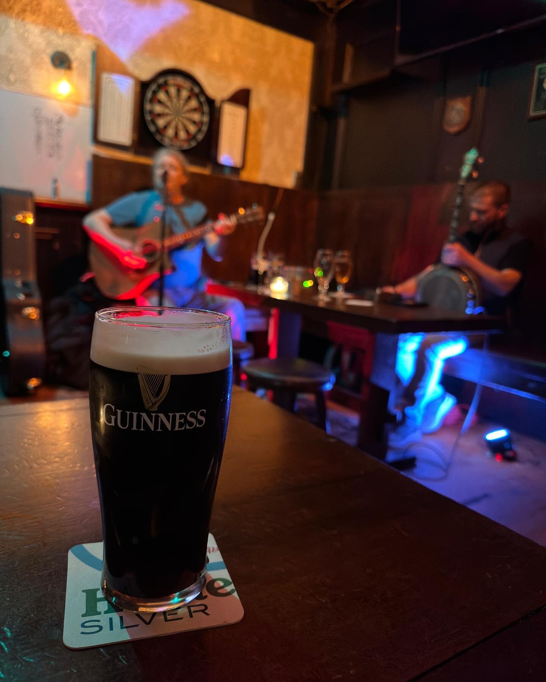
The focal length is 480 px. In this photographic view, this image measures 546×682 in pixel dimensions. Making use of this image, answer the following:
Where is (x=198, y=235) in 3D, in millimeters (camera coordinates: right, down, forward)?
(-475, -671, 3061)

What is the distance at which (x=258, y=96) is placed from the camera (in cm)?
379

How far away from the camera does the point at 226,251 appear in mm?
3719

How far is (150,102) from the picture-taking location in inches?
131

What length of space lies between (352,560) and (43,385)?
102 inches

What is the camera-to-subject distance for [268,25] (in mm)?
2762

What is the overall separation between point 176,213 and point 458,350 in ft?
6.68

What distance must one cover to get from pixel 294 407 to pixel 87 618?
1819 mm

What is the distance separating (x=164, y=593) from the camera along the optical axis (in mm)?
344

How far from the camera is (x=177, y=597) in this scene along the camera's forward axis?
1.13 feet

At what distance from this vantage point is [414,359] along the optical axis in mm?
2176

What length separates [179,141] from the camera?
3520 millimetres

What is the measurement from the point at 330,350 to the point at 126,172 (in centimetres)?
187

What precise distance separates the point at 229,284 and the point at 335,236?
52.9 inches

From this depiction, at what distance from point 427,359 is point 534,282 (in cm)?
53

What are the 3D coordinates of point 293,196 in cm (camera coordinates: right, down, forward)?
(17, -120, 396)

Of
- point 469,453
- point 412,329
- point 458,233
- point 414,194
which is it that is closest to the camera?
point 412,329

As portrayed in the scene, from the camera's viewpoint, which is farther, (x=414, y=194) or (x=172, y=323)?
(x=414, y=194)

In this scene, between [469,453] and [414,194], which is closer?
[469,453]

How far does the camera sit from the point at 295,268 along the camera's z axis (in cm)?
234

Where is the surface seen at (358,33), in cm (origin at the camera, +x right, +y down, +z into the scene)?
(24, -85, 132)

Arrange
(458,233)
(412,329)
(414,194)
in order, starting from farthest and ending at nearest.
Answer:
(414,194) → (458,233) → (412,329)

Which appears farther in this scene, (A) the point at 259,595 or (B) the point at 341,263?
(B) the point at 341,263
